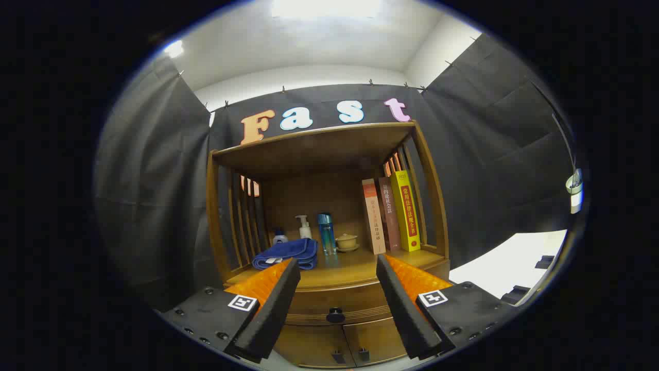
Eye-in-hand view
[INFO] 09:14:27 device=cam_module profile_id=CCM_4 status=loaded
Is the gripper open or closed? The gripper is open, with a wide gap between its two fingers.
From the camera, how far is the wooden cabinet near (329, 154) in m? Number only. 0.544
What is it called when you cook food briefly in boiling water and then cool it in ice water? Blanching
Roughly how far is the wooden cabinet near (329, 154) from the spot near (355, 265) in the actual scene in m? Number only. 0.402
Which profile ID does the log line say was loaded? CCM_4
What is the distance between the camera and the blue bottle near (326, 233) in m? Number only. 0.628
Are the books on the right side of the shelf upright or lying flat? Upright, with some leaning slightly
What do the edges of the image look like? The edges are black, with the scene showing inside a rounded fisheye view.
